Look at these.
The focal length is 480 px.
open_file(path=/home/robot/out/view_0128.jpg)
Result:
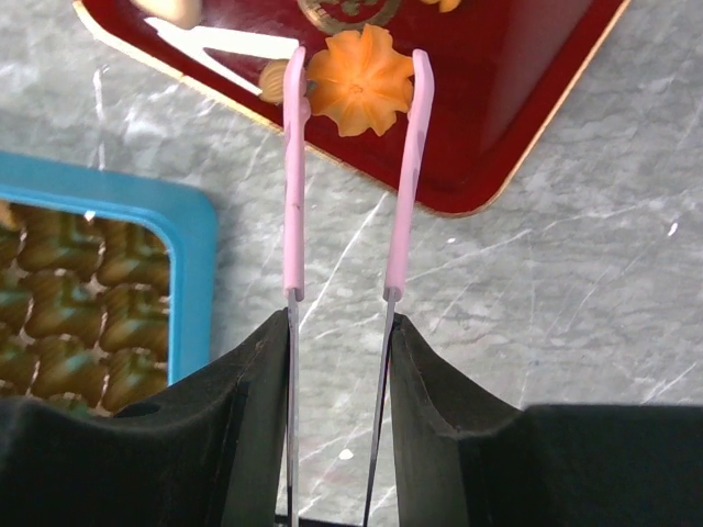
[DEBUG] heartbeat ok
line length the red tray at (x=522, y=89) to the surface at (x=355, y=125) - 11.1 cm.
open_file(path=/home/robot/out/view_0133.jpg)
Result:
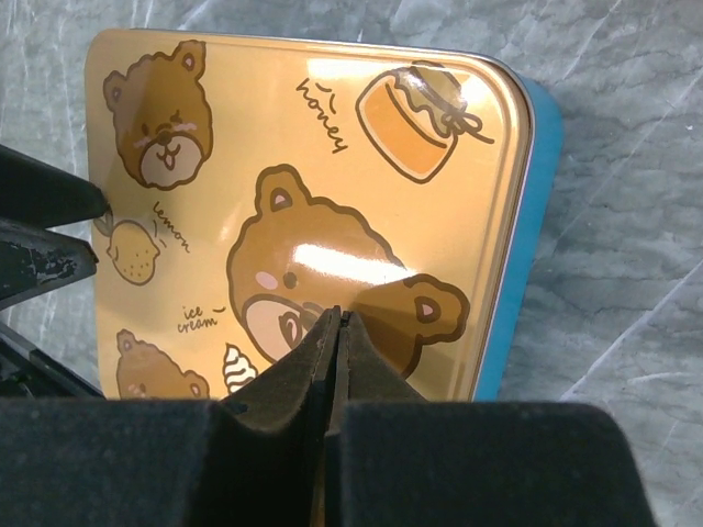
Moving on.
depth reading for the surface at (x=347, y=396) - 8.0 cm.
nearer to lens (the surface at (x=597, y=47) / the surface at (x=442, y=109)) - The surface at (x=442, y=109).
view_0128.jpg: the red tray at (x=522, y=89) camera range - 25.0 cm.
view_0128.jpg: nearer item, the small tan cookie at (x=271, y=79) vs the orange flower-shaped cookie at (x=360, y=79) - The orange flower-shaped cookie.
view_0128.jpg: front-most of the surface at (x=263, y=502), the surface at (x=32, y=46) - The surface at (x=263, y=502).
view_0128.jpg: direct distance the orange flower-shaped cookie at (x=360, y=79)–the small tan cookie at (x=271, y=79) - 7.4 cm.
